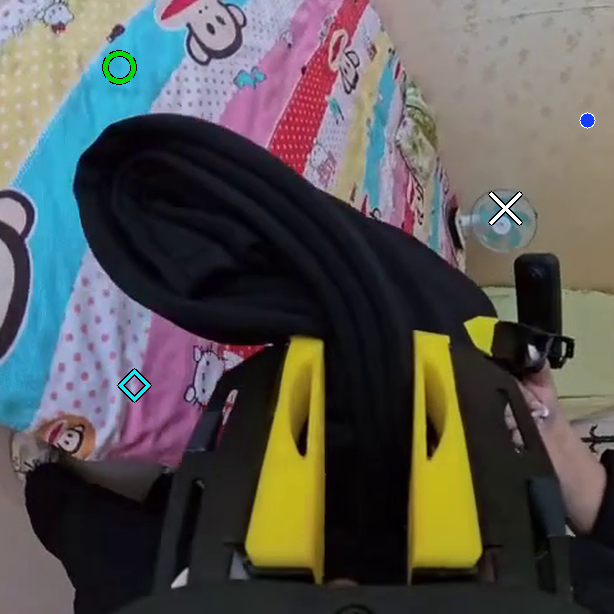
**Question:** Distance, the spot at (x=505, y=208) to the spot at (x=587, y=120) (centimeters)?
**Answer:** 65.3

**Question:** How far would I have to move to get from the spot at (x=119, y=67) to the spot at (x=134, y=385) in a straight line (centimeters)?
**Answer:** 45.2

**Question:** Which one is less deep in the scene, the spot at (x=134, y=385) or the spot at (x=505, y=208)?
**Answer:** spot at (x=134, y=385)

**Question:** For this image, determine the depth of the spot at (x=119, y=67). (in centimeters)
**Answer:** 43.9

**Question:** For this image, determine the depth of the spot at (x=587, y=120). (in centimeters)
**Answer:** 131.6

